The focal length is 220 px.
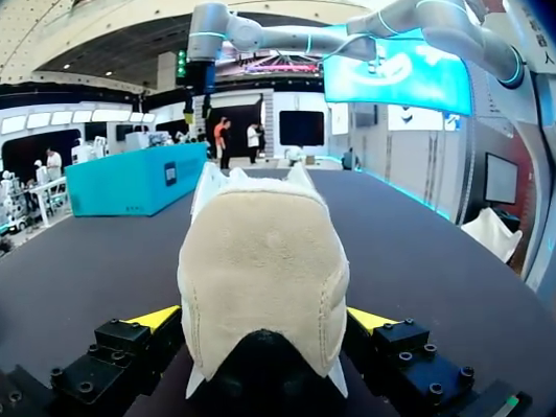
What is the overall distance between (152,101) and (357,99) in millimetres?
7332

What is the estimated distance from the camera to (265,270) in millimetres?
60

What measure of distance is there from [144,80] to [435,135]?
8592 mm

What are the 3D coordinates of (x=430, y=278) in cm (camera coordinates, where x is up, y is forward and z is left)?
(-7.6, 20.4, -17.9)

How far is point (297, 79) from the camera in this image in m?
6.22

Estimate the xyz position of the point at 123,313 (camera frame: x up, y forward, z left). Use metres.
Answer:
(-0.093, 0.149, 0.140)

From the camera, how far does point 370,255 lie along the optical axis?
0.858ft

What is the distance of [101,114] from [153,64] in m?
2.50

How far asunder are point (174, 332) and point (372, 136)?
584.0cm

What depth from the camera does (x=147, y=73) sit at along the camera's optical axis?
19.074 ft

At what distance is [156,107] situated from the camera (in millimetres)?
6057

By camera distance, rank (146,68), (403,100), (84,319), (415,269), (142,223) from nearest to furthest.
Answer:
(84,319)
(415,269)
(142,223)
(403,100)
(146,68)

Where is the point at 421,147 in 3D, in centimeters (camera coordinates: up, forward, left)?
(115.0, 331.7, -262.3)

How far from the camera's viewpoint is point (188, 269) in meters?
0.06

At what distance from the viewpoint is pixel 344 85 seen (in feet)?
4.33

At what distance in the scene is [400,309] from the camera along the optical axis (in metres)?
0.16

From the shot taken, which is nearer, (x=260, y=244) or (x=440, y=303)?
(x=260, y=244)

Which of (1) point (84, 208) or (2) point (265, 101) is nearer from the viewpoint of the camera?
(1) point (84, 208)

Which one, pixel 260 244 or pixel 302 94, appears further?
pixel 302 94

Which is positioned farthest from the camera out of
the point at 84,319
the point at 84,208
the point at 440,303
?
the point at 84,208

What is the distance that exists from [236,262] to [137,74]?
29.857 feet

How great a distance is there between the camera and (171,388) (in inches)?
3.60

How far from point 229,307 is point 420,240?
1.127 feet
